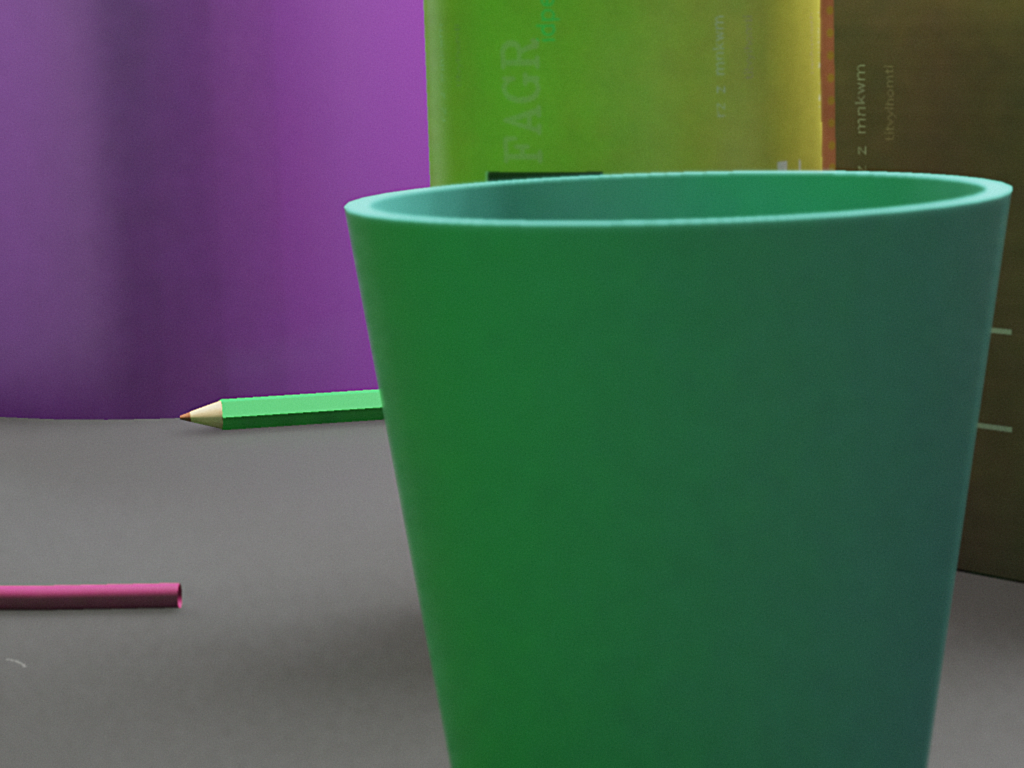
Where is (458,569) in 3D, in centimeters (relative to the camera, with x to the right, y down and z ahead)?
(-0.6, 2.2, 31.0)

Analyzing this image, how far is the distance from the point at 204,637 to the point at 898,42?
170mm

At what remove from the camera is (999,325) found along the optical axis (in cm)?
47.3

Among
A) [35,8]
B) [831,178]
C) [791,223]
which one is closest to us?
[791,223]

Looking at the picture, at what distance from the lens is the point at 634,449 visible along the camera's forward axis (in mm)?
292

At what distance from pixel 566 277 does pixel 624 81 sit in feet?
0.436

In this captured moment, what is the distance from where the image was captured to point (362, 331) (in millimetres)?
719

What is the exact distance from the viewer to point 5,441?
67.7 centimetres

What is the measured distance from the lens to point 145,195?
696 millimetres

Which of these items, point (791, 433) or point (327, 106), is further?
point (327, 106)

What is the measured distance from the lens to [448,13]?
0.430m

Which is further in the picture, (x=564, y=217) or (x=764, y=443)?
(x=564, y=217)

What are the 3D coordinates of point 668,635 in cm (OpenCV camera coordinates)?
(1.8, 2.9, 29.7)

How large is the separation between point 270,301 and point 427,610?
0.390m

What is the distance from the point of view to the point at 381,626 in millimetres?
460

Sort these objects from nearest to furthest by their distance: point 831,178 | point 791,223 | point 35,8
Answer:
point 791,223 → point 831,178 → point 35,8

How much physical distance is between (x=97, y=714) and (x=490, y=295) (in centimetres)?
14.5

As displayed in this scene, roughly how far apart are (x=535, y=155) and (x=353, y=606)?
0.334ft

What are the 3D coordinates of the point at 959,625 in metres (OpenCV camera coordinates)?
(0.078, 0.042, 0.448)

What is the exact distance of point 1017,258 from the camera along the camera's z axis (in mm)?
468

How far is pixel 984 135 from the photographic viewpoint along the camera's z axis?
18.53 inches

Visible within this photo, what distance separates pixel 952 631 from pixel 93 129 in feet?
1.090

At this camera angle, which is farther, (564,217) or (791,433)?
(564,217)
